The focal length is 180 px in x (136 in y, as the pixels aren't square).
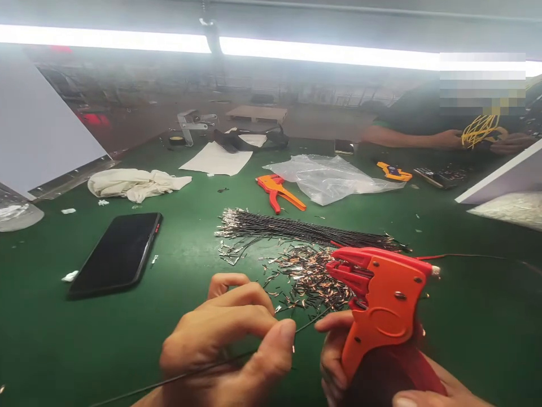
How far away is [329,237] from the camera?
0.32m

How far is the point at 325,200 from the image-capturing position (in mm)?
398

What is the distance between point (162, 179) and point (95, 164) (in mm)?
268

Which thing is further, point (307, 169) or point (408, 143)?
point (408, 143)

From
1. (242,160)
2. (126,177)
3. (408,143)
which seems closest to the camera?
(126,177)

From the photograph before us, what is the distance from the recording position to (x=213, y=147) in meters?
0.64

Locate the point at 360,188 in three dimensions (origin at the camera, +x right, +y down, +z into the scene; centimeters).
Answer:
(22.8, -4.9, 44.5)

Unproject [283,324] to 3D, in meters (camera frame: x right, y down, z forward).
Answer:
(0.008, 0.097, 0.109)

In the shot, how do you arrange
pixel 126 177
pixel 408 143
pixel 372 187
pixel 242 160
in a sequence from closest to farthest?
pixel 126 177
pixel 372 187
pixel 242 160
pixel 408 143

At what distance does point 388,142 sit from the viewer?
27.32 inches

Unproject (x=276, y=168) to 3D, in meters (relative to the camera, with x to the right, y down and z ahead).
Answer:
(0.017, -0.128, 0.489)

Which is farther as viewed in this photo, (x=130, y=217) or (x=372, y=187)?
(x=372, y=187)

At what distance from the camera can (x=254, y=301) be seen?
143 millimetres

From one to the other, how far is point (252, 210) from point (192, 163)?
0.31m

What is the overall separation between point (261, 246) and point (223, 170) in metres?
0.33

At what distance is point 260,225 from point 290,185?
18.3cm

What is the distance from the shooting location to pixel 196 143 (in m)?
0.70

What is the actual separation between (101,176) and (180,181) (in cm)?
14.5

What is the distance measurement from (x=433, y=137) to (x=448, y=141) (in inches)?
2.10

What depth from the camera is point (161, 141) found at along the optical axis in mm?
636

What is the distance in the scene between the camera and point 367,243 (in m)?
0.31

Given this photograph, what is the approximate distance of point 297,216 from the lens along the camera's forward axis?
0.38 meters

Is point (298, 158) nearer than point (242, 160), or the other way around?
point (298, 158)
